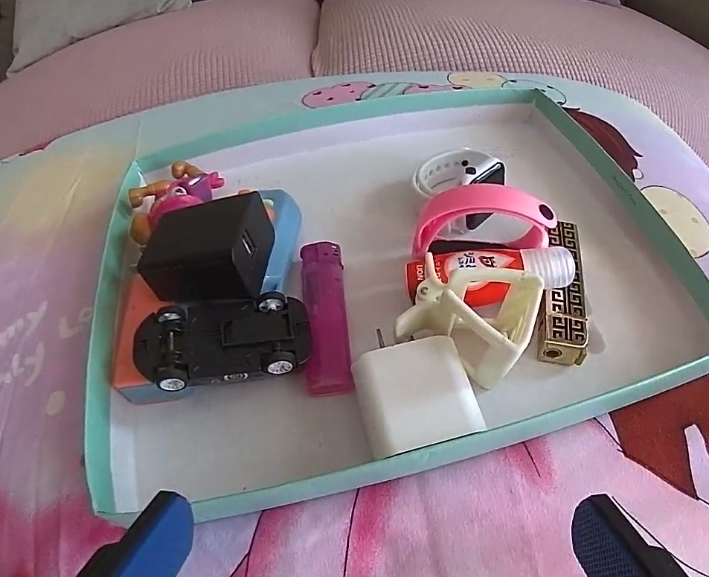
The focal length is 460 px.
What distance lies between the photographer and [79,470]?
17.3 cm

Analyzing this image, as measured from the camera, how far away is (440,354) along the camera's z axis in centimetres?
16.6

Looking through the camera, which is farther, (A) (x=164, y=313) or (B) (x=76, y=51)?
(B) (x=76, y=51)

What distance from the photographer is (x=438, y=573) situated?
13.9cm

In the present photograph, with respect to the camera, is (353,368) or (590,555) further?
(353,368)

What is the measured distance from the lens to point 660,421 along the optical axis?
6.50 inches

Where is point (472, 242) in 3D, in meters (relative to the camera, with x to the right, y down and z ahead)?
(0.057, -0.023, 0.218)

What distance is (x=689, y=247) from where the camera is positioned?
22.5 cm

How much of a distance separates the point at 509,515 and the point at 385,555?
0.050m

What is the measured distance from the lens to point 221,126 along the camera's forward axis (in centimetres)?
34.6

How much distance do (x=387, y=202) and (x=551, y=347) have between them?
128 mm

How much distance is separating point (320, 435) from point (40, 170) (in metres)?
0.377

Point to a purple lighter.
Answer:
[324,317]

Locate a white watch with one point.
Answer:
(457, 168)

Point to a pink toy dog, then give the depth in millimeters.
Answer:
[178,194], 230 millimeters

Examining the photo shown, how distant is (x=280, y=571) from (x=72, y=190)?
324 millimetres

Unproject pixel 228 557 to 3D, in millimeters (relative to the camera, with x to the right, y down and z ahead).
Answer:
(-50, 100, 148)

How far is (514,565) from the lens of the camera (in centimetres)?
13.7

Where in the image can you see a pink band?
[483, 202]

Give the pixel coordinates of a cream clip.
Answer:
(483, 306)

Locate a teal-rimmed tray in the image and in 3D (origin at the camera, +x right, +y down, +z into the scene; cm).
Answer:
(97, 313), at (-12.3, 0.8, 19.5)

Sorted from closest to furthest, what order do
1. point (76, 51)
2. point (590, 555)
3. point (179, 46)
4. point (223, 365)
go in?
1. point (590, 555)
2. point (223, 365)
3. point (179, 46)
4. point (76, 51)

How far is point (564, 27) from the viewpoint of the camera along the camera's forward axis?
51.7cm
